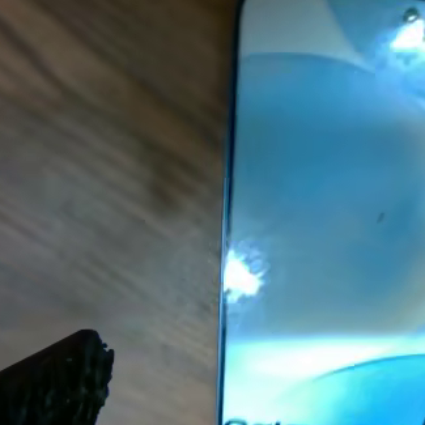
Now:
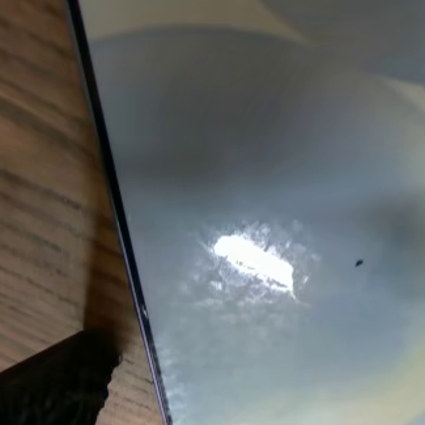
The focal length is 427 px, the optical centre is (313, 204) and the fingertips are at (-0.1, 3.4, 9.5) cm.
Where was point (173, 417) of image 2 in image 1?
[229, 331]
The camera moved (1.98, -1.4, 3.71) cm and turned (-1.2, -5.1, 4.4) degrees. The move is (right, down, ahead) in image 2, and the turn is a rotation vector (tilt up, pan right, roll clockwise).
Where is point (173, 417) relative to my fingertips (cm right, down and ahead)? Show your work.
In image 1: (229, 331)
Lens distortion: small
Corrected for the turn = (229, 331) rotated by (1.2, 5.1, -4.4) degrees = (278, 324)
Disparity in x = 278 - 173 = 105 px
Pixels from centre = 278 - 313 = -35 px
Depth = (focal length * move right - pixels from centre * move ahead) / disparity = (427 * 1.98 - (-35) * 3.71) / 105 = (845.46 - (-129.85)) / 105 = 975.31 / 105 = 9.3 cm
Right of the camera = (x - centre x) * depth / focal length = (173 - 313) * 9.3 / 427 = -3.0 cm
Down from the camera = (y - centre y) * depth / focal length = (417 - 204) * 9.3 / 427 = 4.6 cm
From the fingertips = (right, down, depth) - fingertips = (-3.0, 4.6, 9.3) - (-0.1, 3.4, 9.5) = (-2.9, 1.2, -0.2) cm
Would the fingertips close on that exact spot? maybe
